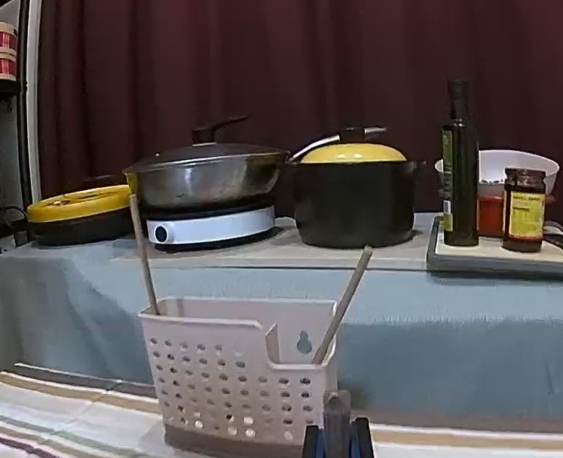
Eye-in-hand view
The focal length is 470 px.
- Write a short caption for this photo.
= Cookware and a utensil holder
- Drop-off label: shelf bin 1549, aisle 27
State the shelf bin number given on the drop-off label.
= The shelf bin number is 1549.
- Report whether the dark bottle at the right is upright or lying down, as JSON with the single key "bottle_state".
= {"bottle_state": "upright"}
- Quick one: depth of the white perforated utensil caddy at (240,382) in centimeters? Number only.
= 39.5
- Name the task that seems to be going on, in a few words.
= Putting sticks in a perforated holder
- How far does the camera sit from the spot at (145,173) in centimeters? Number only.
= 80.2
